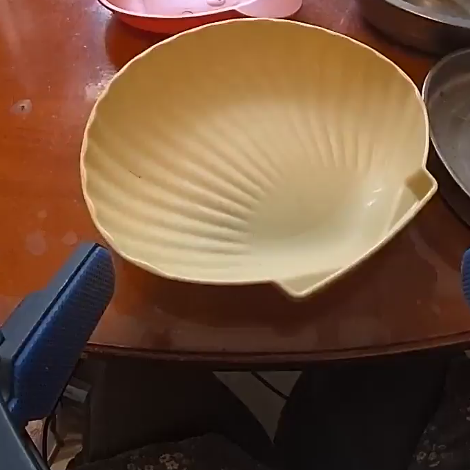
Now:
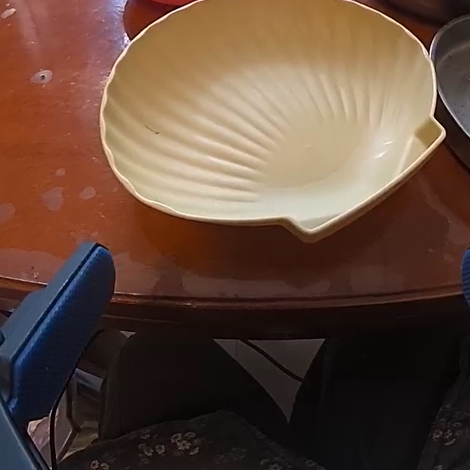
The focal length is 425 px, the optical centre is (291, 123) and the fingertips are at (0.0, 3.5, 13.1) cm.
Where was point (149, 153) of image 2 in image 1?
[133, 200]
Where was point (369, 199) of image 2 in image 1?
[359, 260]
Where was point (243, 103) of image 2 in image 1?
[230, 146]
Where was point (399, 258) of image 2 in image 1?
[387, 309]
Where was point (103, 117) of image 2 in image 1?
[84, 162]
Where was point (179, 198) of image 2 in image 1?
[163, 251]
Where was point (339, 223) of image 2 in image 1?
[328, 284]
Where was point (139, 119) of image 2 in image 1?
[122, 162]
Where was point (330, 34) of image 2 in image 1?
[320, 72]
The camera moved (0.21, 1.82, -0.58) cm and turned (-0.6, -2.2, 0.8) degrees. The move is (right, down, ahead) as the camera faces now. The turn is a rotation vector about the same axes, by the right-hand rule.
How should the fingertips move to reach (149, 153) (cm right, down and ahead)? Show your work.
Match in image 1: (133, 200)
Lens distortion: too large to triangulate
Depth by eye: about 17.0 cm
Right of the camera: about -5.9 cm
Down from the camera: about 1.2 cm
From the fingertips = (right, down, depth) - fingertips = (-5.9, 1.2, 17.0) - (0.0, 3.5, 13.1) = (-5.9, -2.3, 3.9) cm
Between the fingers? no
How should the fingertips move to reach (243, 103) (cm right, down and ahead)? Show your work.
Match in image 1: (230, 146)
Lens distortion: small
Corrected for the turn = (230, 146) rotated by (0.6, 2.2, -0.8) degrees = (247, 142)
Disparity in y = 142 - 103 = 39 px
Pixels from centre = 142 - 123 = 19 px
Depth = (focal length * move down - pixels from centre * move ahead) / disparity = (425 * 1.82 - 19 * (-0.58)) / 39 = (773.5 - (-11.02)) / 39 = 784.52 / 39 = 20.1 cm
Right of the camera = (x - centre x) * depth / focal length = (243 - 291) * 20.1 / 425 = -2.3 cm
Down from the camera = (y - centre y) * depth / focal length = (103 - 123) * 20.1 / 425 = -0.9 cm
From the fingertips = (right, down, depth) - fingertips = (-2.3, -0.9, 20.1) - (0.0, 3.5, 13.1) = (-2.3, -4.4, 7.0) cm
Between the fingers? no
